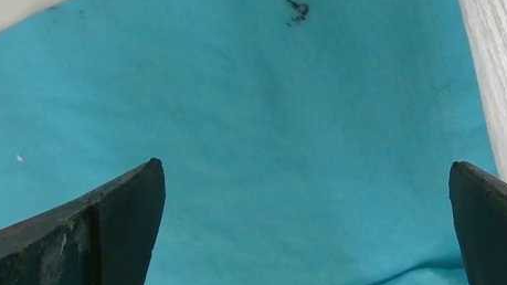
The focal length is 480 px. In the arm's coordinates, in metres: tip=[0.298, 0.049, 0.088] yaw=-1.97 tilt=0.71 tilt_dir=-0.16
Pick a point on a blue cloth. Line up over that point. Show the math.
Blue cloth: pixel (268, 126)
Spot straight below the gripper: (340, 122)
Offset right in the picture ≈ -0.033 m
Offset up in the picture ≈ -0.003 m
Picture right, in the arm's axes = (cos(yaw), sin(yaw)) = (cos(-1.97), sin(-1.97)) = (-0.389, -0.921)
Picture up, in the arm's axes = (-sin(yaw), cos(yaw)) = (0.921, -0.389)
Move = offset right · picture right + offset up · picture up = -0.033 · (-0.389, -0.921) + (-0.003) · (0.921, -0.389) = (0.010, 0.032) m
Goal = tip + move = (0.298, 0.049) + (0.010, 0.032) = (0.308, 0.081) m
Distance to move = √(0.010² + 0.032²) = 0.034 m
Already lined up (within 0.02 m)? 0.034 ≥ 0.02, so no
